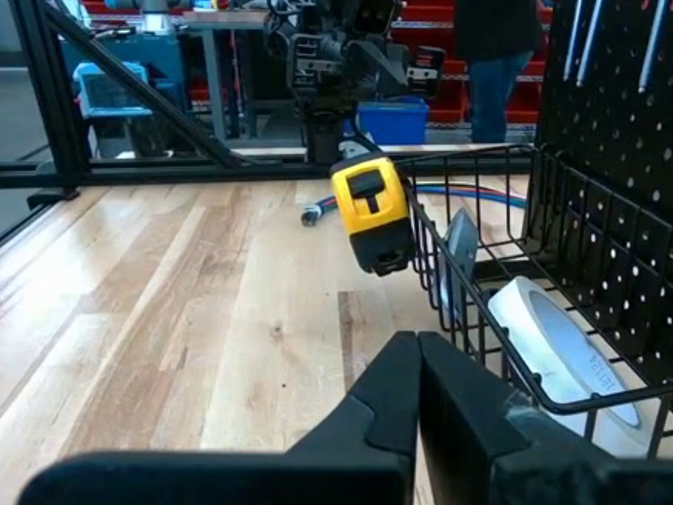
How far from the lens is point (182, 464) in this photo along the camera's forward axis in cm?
3.5

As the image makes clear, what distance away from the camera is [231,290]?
1.538 ft

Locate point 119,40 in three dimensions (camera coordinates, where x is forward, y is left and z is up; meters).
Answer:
(2.545, 1.073, 1.050)

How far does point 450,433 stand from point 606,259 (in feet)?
1.045

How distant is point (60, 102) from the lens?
69.3cm

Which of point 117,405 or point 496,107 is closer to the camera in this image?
point 117,405

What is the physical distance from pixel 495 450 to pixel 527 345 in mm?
172

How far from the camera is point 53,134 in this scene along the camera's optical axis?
2.330ft

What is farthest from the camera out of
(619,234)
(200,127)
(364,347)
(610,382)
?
(200,127)

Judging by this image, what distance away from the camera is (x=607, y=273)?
0.340 meters

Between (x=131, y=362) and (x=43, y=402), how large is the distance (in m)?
0.059

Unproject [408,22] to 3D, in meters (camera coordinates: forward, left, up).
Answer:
(3.268, -0.482, 1.519)

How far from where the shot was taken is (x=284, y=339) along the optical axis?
39.7 cm

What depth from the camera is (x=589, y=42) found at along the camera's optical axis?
0.343 meters

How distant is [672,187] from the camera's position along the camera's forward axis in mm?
273

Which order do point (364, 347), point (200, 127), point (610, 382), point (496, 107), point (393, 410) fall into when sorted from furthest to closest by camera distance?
point (496, 107)
point (200, 127)
point (364, 347)
point (610, 382)
point (393, 410)

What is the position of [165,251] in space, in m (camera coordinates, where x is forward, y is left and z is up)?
(0.543, 0.182, 0.000)

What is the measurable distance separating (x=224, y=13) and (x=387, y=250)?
100.48 inches

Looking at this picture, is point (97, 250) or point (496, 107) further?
point (496, 107)

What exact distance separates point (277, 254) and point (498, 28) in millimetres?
2080

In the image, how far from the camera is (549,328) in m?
0.264

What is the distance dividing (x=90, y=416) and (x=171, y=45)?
8.436 ft
